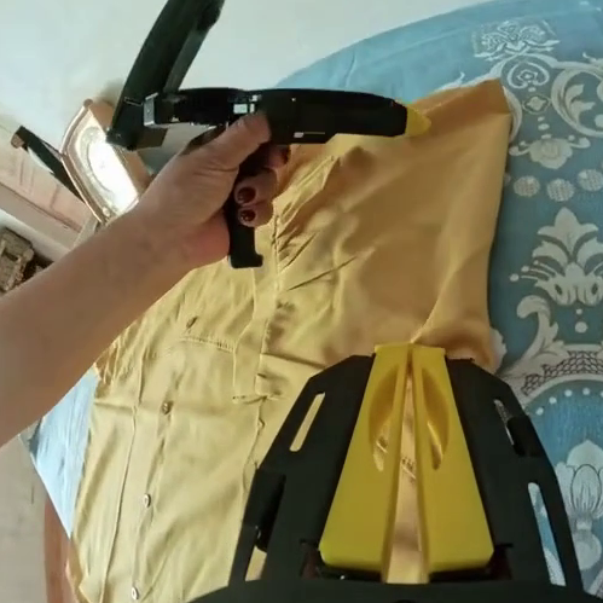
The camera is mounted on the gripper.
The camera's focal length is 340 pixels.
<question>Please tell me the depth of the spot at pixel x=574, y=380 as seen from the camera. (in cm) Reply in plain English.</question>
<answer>The spot at pixel x=574, y=380 sits about 13.4 cm away.</answer>
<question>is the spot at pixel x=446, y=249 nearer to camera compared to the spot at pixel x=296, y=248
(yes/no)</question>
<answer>Yes</answer>
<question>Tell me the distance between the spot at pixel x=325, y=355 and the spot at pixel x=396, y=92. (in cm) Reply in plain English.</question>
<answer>Estimated: 35.4 cm.</answer>
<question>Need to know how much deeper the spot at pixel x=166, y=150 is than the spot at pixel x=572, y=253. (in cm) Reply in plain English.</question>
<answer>Estimated 86.4 cm.</answer>
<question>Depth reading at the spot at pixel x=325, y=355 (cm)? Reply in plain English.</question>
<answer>24.6 cm or so.</answer>
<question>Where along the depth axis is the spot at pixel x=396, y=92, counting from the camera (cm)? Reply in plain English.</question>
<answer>About 39.0 cm.</answer>
